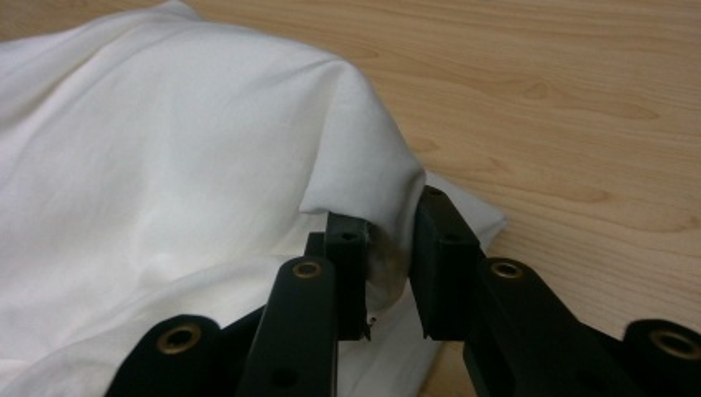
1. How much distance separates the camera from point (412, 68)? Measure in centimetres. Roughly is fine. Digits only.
24
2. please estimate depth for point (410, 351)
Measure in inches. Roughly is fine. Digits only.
6
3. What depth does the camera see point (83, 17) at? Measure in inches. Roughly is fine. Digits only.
14
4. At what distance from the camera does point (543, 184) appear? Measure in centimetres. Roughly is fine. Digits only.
17
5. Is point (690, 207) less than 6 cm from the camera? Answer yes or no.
No
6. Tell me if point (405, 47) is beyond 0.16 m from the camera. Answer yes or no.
Yes
